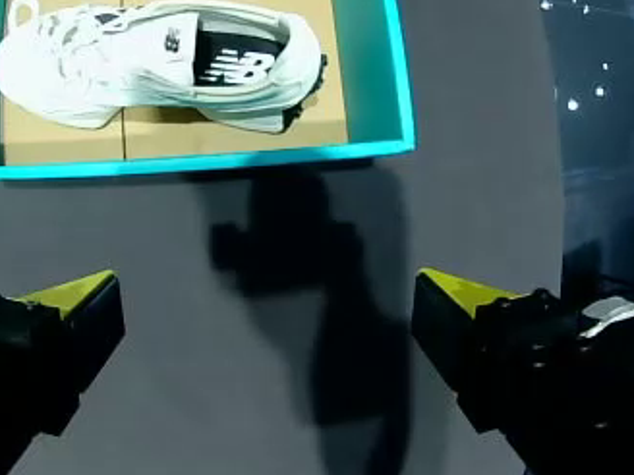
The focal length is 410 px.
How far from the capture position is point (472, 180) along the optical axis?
0.413 m

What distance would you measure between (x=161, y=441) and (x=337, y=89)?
0.425m

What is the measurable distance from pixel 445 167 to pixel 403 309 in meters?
0.153

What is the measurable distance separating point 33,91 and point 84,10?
8.0 cm

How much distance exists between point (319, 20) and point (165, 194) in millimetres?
224

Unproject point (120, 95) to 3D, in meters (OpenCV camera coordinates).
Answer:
(-0.140, -0.097, 0.255)

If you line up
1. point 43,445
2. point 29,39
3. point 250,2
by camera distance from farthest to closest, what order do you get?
1. point 43,445
2. point 250,2
3. point 29,39

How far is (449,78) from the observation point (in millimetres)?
393

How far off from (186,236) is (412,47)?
0.964 feet

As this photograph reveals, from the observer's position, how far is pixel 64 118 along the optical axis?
0.296 meters

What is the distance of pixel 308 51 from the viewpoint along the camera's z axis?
25.5 centimetres

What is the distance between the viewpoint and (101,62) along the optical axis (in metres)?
0.241

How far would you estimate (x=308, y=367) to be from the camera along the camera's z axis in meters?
0.414

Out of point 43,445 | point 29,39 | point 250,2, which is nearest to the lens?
point 29,39

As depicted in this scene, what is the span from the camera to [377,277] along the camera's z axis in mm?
410

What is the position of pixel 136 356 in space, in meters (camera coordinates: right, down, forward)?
(-0.177, 0.131, 0.382)

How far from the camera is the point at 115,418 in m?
0.391

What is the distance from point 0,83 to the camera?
0.257 m

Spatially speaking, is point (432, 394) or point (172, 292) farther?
point (432, 394)

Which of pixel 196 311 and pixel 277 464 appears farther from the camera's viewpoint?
pixel 277 464

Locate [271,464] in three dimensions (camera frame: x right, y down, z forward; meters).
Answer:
(-0.043, 0.273, 0.430)

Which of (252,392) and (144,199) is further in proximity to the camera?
(252,392)

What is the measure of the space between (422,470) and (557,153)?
0.429 m
